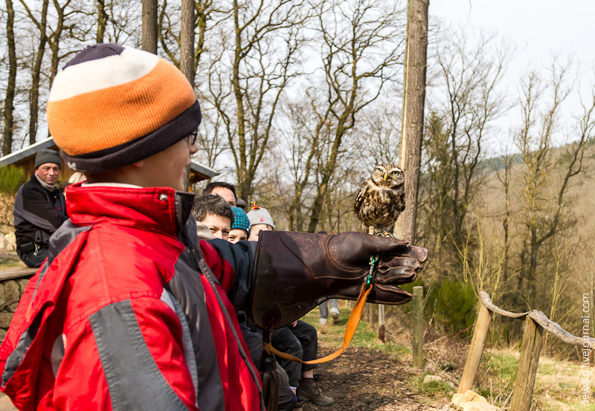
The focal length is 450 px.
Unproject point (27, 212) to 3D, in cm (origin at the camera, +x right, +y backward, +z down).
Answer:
(-290, -487, 8)

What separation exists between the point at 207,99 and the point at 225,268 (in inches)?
628

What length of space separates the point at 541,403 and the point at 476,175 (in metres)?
13.5

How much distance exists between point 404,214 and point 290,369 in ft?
7.45

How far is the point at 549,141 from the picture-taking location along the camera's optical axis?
16.2m

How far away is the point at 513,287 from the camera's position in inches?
631

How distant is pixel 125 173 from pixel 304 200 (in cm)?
1611

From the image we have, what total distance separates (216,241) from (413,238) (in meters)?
4.29

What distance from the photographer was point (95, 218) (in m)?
0.89

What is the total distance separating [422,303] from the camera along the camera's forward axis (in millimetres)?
5676

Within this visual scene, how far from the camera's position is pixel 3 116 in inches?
551

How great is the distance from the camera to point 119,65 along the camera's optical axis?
2.88 feet

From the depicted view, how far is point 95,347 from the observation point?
2.39 feet

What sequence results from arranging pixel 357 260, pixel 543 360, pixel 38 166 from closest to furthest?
pixel 357 260
pixel 38 166
pixel 543 360

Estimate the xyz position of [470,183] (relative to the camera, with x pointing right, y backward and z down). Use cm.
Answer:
(663, -1736, -83)

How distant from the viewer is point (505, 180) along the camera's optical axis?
16.8 metres

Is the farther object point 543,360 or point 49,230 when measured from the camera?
point 543,360

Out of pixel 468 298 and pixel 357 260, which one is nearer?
pixel 357 260

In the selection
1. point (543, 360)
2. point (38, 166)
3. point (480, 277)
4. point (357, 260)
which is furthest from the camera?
point (543, 360)

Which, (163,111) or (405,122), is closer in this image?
(163,111)

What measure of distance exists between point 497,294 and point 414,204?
4.50 metres

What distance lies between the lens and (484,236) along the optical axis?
888 cm

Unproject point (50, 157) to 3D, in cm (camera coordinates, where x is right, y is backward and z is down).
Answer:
(-268, -492, -52)
